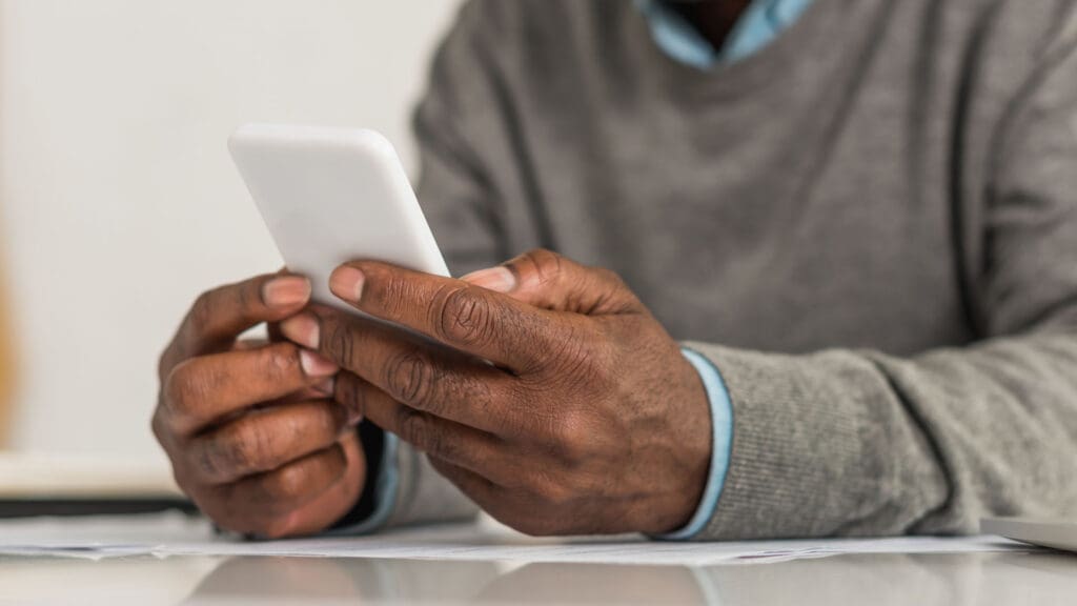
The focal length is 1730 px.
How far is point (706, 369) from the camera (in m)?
0.65
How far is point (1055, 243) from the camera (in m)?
0.81
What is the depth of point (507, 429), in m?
0.60
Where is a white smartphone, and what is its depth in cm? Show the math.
Location: (333, 200)
Edge pixels: (232, 135), (446, 275)
Apparent size = √((446 − 232)² + (275 − 135)²) = 256 px
True size ≈ 8.7 cm
Depth = focal length × true size / apparent size = 1730 × 8.7 / 256 = 58.8 cm
